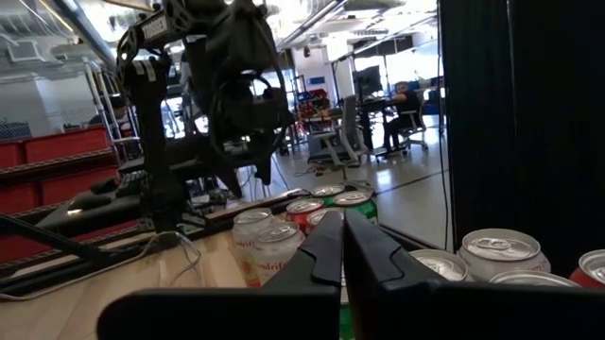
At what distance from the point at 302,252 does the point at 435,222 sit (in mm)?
2532

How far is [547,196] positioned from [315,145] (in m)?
3.043

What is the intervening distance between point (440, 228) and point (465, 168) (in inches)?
34.09

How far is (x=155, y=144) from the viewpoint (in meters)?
0.628

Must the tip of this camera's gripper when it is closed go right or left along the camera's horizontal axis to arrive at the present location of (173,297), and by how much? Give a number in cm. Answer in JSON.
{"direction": "left", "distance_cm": 2.6}

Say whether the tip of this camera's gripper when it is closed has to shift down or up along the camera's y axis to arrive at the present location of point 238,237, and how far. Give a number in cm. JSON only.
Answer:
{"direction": "down", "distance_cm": 7.4}

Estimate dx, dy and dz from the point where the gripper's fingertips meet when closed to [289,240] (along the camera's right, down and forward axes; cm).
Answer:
(-2.7, 6.1, 24.1)

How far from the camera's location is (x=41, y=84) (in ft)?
11.272

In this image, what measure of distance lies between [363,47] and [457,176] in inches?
146.32

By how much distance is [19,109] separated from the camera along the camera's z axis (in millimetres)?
3319

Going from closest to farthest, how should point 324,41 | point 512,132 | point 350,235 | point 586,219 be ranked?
1. point 350,235
2. point 586,219
3. point 512,132
4. point 324,41

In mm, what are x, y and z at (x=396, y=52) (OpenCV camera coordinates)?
(1435, -1845, 4776)

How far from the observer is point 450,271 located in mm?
226

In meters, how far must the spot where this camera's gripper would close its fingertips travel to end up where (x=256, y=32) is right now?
0.306

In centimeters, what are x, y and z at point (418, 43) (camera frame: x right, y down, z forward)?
(178.8, -199.3, 480.7)

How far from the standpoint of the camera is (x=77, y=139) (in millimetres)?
1926

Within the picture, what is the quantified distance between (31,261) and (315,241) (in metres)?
0.993

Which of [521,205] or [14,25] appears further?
[14,25]

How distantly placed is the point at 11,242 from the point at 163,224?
4.831 feet

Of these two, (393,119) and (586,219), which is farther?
(393,119)

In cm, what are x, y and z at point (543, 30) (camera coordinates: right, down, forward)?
(76.0, -44.6, 96.9)

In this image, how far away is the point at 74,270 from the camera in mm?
649

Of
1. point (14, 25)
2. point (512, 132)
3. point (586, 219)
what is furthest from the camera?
point (14, 25)

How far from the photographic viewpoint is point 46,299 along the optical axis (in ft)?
1.888

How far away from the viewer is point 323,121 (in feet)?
14.906

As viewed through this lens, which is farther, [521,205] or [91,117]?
[91,117]

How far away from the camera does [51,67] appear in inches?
146.18
